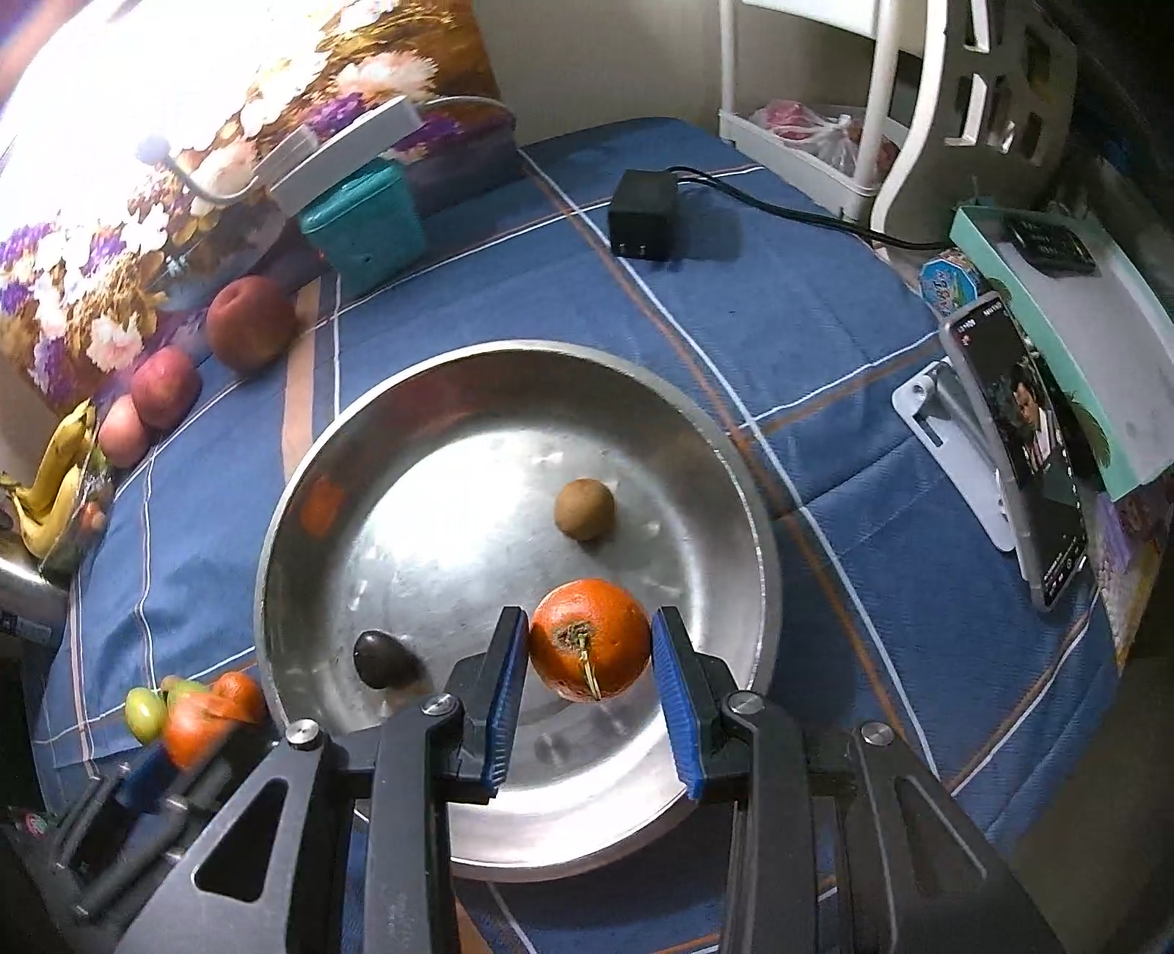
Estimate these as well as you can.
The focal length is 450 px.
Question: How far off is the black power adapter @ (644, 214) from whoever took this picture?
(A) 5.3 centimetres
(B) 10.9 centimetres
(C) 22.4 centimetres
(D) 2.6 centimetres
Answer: C

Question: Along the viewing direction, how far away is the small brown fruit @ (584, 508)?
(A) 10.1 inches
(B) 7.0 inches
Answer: B

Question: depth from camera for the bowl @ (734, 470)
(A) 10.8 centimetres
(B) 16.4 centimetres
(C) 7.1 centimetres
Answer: B

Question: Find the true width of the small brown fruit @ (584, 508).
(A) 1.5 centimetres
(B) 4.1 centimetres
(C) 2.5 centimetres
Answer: C

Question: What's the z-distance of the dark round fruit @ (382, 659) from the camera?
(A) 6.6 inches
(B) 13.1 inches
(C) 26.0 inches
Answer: A

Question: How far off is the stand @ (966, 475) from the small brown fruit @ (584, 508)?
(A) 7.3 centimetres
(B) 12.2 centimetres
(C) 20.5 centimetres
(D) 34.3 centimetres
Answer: C

